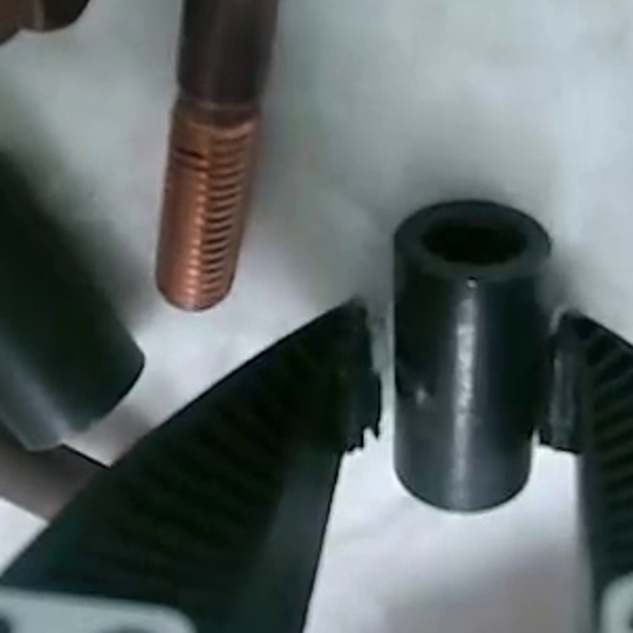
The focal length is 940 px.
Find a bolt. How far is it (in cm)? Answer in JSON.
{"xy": [228, 13], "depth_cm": 9.9}
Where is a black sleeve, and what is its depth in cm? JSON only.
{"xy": [469, 329], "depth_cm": 10.9}
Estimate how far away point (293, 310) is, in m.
0.127
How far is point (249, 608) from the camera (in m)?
0.086
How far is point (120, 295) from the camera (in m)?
0.127
